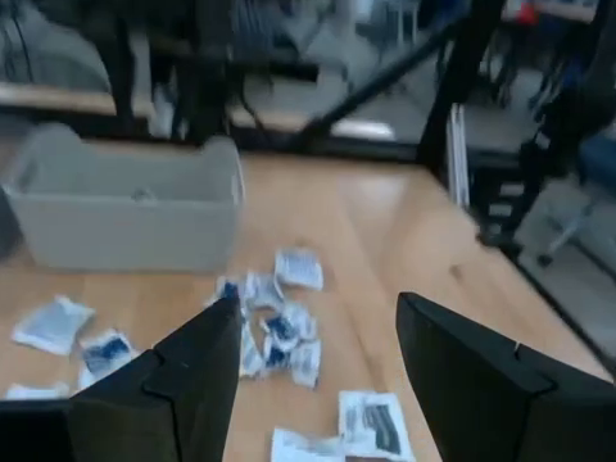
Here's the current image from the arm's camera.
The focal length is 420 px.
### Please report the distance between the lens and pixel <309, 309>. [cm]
37.9 centimeters.

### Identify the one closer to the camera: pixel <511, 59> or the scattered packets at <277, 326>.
The scattered packets at <277, 326>.

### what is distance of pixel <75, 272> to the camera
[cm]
35.3 centimeters.

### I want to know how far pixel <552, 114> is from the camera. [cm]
73.2 centimeters.

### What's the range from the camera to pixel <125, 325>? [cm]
32.0 centimeters.

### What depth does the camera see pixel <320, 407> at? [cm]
30.0 centimeters.

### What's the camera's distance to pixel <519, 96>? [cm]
403.8 centimeters.

